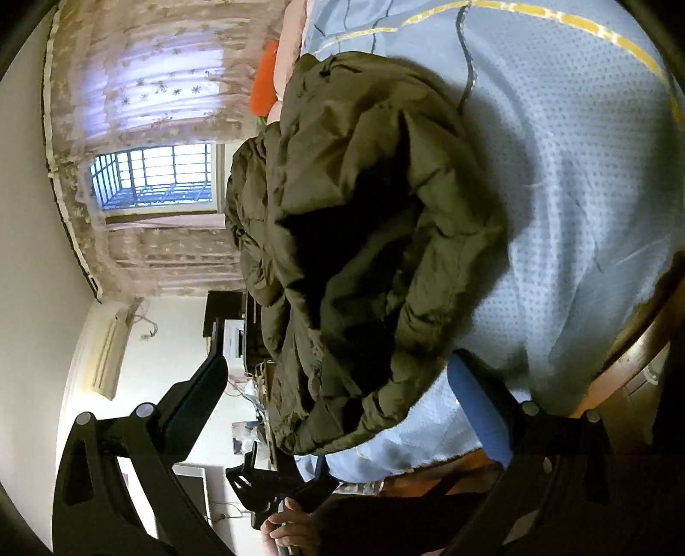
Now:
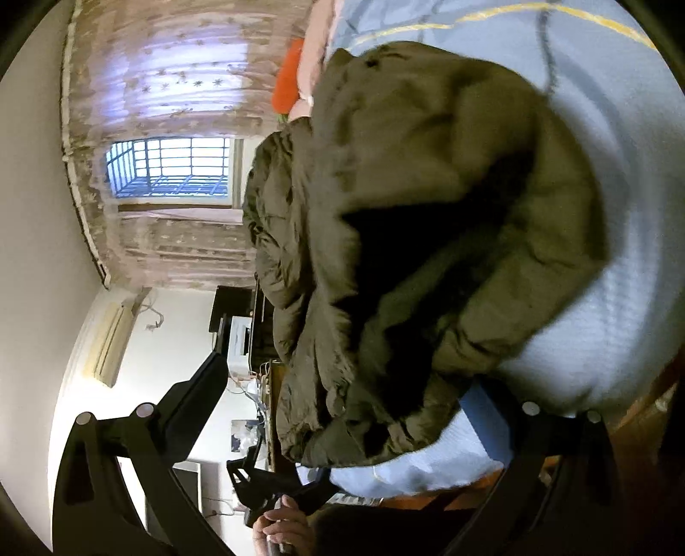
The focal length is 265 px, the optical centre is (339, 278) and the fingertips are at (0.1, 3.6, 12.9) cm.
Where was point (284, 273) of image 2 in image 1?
[265, 272]
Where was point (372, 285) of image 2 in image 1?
[317, 270]
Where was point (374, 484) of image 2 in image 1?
[359, 463]
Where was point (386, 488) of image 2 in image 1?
[370, 466]
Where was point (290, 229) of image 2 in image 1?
[268, 230]
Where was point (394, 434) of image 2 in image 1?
[367, 408]
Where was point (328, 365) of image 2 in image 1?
[306, 351]
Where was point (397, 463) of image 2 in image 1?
[374, 440]
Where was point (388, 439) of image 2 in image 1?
[362, 415]
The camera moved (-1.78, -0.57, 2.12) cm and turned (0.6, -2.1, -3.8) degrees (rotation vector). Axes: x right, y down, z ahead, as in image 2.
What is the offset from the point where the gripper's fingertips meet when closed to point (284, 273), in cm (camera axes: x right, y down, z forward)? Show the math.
Same point in image 1: (265, 272)
Lens distortion: small
Corrected for the turn = (265, 272) rotated by (-0.6, 2.1, 3.8) degrees = (276, 270)
Disparity in x = 276 - 284 = -8 px, too small to triangulate
Estimated depth ≈ 37.7 cm
Right of the camera = (x - centre x) * depth / focal length = (284 - 339) * 37.7 / 265 = -7.8 cm
Down from the camera = (y - centre y) * depth / focal length = (273 - 278) * 37.7 / 265 = -0.7 cm
From the fingertips = (right, down, depth) - fingertips = (-7.8, -0.7, 37.7) - (0.1, 3.6, 12.9) = (-7.9, -4.3, 24.8) cm
If I closed now, would that point be between the fingertips? no
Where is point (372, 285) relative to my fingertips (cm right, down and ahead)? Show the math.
Same point in image 1: (317, 270)
Lens distortion: small
Corrected for the turn = (317, 270) rotated by (-0.6, 2.1, 3.8) degrees = (327, 272)
Disparity in x = 327 - 372 = -45 px
Pixels from centre = 327 - 339 = -12 px
Depth = (focal length * move right - pixels from centre * move ahead) / disparity = (265 * (-1.78) - (-12) * 2.12) / (-45) = (-471.7 - (-25.44)) / (-45) = -446.26 / (-45) = 9.9 cm
Right of the camera = (x - centre x) * depth / focal length = (372 - 339) * 9.9 / 265 = 1.2 cm
Down from the camera = (y - centre y) * depth / focal length = (285 - 278) * 9.9 / 265 = 0.3 cm
From the fingertips = (right, down, depth) - fingertips = (1.2, 0.3, 9.9) - (0.1, 3.6, 12.9) = (1.1, -3.3, -3.0) cm
If I closed now, would that point be between the fingertips? no
